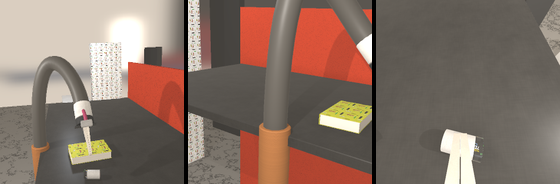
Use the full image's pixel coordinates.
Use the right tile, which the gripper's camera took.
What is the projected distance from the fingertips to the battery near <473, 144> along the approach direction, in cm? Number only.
4.9

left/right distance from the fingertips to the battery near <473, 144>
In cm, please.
right 1.9

